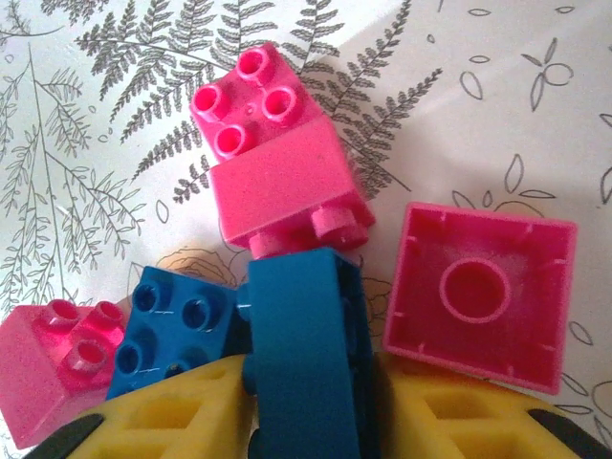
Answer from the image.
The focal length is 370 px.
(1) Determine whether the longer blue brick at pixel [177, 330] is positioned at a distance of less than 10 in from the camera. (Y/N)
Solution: Y
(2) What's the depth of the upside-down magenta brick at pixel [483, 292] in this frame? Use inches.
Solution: 2.9
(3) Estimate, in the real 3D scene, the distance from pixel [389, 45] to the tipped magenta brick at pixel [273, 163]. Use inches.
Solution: 2.5
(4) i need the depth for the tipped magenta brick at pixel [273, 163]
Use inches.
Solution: 3.3
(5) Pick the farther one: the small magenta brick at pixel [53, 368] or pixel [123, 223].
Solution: pixel [123, 223]
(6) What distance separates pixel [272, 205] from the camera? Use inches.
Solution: 3.2
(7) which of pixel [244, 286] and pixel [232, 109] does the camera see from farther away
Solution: pixel [232, 109]
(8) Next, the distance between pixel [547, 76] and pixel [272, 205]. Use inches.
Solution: 3.2
